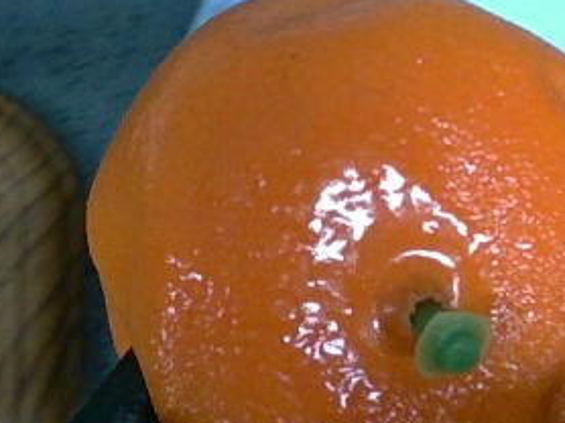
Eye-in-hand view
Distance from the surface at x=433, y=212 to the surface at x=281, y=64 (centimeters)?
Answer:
2
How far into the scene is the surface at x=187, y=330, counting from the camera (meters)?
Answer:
0.08
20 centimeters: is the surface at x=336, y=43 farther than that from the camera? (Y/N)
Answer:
N
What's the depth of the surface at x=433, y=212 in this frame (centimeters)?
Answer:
8
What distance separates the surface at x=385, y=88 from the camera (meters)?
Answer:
0.08
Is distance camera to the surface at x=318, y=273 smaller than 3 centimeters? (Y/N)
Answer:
N
